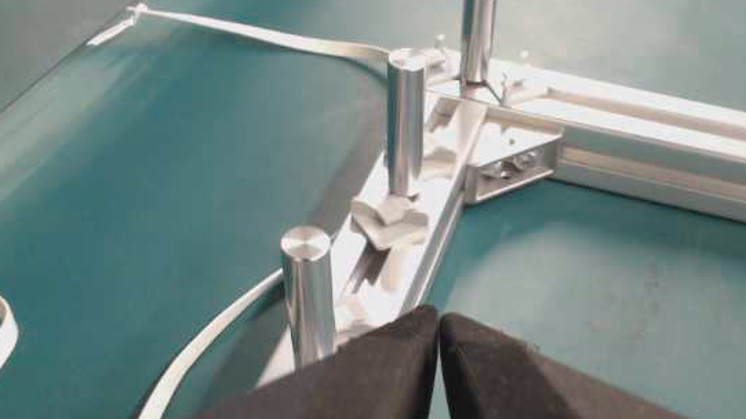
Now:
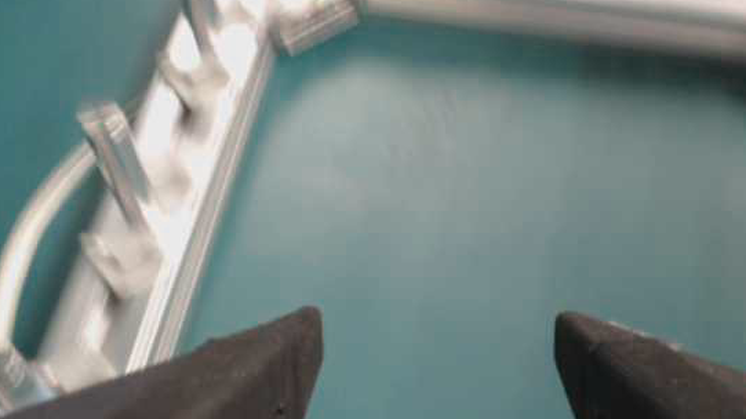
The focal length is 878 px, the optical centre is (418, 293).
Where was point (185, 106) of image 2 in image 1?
[372, 248]
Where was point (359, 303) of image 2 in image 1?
out of view
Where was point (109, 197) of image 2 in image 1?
[285, 339]
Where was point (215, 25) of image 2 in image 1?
[417, 163]
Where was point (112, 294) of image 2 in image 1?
out of view
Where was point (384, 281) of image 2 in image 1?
out of view
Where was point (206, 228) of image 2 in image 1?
hidden
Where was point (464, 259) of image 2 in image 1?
out of view
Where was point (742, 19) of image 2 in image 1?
out of view
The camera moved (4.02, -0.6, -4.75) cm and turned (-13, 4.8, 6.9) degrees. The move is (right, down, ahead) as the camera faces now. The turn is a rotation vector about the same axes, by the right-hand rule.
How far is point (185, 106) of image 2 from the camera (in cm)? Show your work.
In image 1: (372, 248)
Lens distortion: small
Without the rotation = (372, 248) rotated by (13, -4.8, -6.9) degrees = (277, 52)
Parallax in x = 277 − 185 = 92 px
Pixels from centre = 277 − 418 = -141 px
Depth = (focal length × move right − pixels from centre × move ahead) ÷ parallax = (878 × 4.02 − (-141) × (-4.75)) ÷ 92 = (3529.56 − 669.75) ÷ 92 = 2859.81 ÷ 92 = 31.1 cm
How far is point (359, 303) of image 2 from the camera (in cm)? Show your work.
In image 1: out of view, so can't triangulate
Depth by eye ≈ 30.9 cm
